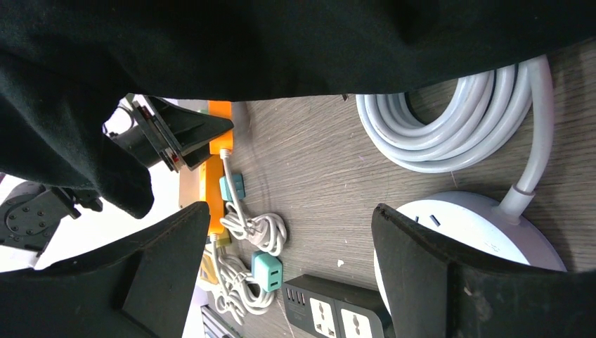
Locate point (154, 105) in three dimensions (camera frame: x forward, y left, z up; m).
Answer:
(0.378, 0.174, 0.084)

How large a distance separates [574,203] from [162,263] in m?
0.187

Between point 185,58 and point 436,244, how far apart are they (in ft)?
0.361

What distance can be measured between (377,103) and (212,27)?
0.381 feet

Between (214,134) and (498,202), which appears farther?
(214,134)

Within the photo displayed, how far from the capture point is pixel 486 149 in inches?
6.13

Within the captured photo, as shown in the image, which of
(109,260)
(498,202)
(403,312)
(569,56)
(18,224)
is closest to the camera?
(109,260)

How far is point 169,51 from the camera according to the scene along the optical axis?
0.113 metres

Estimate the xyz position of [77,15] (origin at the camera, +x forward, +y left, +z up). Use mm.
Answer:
(96, 69, 50)

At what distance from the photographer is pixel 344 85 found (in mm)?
142

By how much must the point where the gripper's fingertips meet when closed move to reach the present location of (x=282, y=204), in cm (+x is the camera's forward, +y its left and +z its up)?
(24.6, 1.2, -2.3)

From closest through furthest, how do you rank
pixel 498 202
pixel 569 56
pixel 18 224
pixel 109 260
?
1. pixel 109 260
2. pixel 569 56
3. pixel 498 202
4. pixel 18 224

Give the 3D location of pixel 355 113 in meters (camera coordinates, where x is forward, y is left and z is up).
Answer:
(0.265, -0.054, 0.051)

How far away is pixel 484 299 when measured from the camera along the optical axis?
0.203 ft

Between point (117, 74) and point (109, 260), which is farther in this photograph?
point (117, 74)

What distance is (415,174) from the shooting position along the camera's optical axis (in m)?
0.221

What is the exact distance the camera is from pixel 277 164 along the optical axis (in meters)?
0.392

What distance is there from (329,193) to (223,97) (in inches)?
7.69

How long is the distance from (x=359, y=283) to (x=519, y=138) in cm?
18.4

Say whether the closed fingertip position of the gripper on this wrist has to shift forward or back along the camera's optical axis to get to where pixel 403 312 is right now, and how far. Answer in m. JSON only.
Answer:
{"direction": "back", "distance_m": 0.041}

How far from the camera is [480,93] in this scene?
0.140m

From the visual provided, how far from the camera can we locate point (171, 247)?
0.105 m

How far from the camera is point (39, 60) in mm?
96

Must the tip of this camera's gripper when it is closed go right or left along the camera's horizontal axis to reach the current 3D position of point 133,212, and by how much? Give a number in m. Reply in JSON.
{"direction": "left", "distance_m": 0.073}

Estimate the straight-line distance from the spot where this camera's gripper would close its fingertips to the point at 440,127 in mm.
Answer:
90

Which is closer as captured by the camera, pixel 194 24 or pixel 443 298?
pixel 443 298

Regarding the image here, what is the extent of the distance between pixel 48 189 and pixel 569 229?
45.6cm
